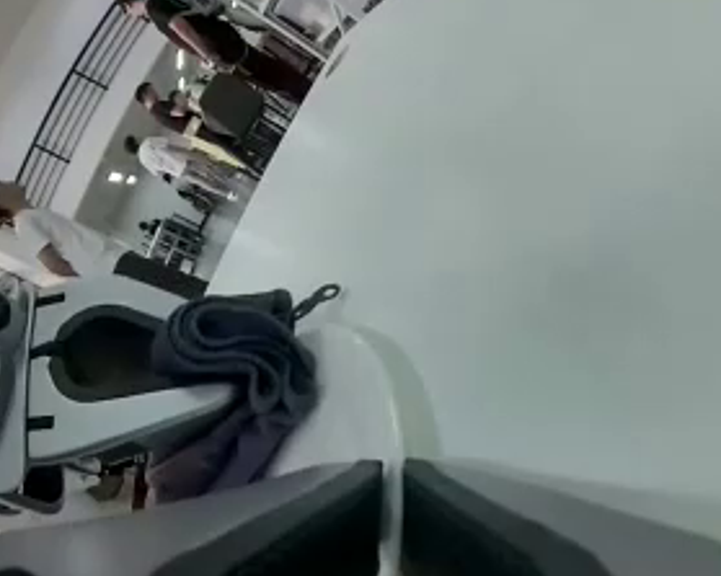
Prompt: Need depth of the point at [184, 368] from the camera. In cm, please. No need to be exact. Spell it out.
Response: Seventeen centimetres

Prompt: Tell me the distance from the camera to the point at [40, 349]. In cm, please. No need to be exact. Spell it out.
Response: Sixteen centimetres

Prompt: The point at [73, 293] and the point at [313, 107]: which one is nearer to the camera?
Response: The point at [73, 293]

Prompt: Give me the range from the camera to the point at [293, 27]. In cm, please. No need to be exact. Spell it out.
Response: Two hundred centimetres

